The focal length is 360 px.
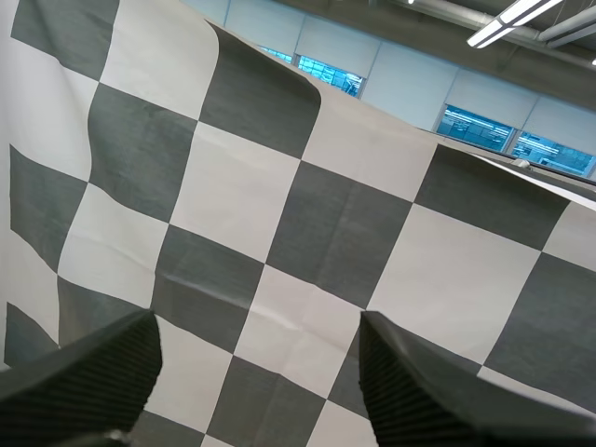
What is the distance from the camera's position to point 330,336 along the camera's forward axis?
0.514 meters

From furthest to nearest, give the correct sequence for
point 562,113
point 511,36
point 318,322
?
point 562,113 > point 511,36 > point 318,322

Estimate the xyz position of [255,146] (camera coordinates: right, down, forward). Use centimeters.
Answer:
(-6.1, -11.0, 49.2)

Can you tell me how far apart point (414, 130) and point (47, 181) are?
55.1 centimetres

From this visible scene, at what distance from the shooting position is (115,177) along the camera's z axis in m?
0.540

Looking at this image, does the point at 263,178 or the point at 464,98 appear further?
the point at 464,98

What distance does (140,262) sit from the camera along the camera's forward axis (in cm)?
56.0

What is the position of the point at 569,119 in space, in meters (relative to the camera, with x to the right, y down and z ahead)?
(3.438, -1.378, 4.562)

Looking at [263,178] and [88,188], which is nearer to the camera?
[263,178]

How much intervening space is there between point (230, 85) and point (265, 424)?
1.671ft

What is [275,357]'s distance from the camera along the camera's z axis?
0.543 meters

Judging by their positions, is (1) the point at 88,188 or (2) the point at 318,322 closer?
(2) the point at 318,322

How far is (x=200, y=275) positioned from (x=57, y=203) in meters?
0.260

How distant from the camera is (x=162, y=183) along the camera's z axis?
0.528 metres

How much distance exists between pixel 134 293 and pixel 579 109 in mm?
5700

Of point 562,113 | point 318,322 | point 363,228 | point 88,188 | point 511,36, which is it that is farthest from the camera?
point 562,113

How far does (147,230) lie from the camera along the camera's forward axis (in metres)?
0.546

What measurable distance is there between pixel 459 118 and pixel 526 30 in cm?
116.7

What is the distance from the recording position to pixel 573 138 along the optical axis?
459.0 cm

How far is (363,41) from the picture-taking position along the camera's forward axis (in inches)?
184.39

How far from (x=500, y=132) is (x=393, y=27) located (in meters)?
1.973

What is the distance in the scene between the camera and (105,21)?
1.633ft

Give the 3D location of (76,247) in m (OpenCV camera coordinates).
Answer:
(-0.356, 0.032, 0.570)
